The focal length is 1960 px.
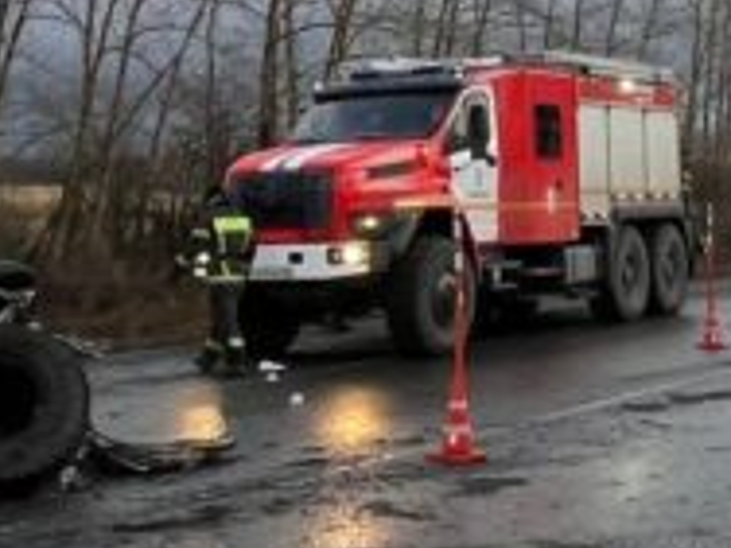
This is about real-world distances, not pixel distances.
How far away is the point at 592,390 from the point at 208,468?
14.5 feet

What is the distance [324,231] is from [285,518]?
28.6 ft

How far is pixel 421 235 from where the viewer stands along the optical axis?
19068mm

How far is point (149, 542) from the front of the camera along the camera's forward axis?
925 centimetres

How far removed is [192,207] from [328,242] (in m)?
12.9

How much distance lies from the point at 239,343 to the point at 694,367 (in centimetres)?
417

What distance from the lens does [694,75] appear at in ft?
184

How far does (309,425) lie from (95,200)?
16.9 meters

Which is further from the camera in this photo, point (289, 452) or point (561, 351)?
point (561, 351)

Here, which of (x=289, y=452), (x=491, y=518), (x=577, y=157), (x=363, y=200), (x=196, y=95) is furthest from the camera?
(x=196, y=95)

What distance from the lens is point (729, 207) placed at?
2079 inches

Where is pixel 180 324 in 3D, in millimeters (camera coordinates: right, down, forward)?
(-2292, 625, 24796)

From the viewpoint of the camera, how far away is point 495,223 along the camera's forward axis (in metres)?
20.2

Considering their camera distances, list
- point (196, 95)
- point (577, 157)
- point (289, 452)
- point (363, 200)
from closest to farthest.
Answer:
point (289, 452), point (363, 200), point (577, 157), point (196, 95)

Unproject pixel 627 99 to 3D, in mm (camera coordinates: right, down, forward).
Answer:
(3110, -2073, 22972)

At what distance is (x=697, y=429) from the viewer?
41.2 feet

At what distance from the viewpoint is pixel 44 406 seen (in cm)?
1099

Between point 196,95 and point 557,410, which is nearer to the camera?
point 557,410

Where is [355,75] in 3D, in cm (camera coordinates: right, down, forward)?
(-10, -208, 2054)

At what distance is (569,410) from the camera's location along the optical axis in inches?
546

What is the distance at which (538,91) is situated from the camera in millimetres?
20822

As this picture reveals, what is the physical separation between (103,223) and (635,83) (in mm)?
10038

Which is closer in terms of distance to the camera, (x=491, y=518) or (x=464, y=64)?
(x=491, y=518)
